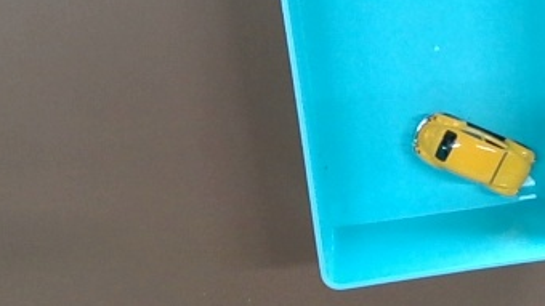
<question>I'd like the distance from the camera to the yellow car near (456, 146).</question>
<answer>Approximately 20.6 inches.</answer>
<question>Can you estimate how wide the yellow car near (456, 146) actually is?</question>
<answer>I'd put it at 1.7 inches.</answer>
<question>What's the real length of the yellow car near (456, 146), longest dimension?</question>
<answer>I'd guess 4.1 inches.</answer>
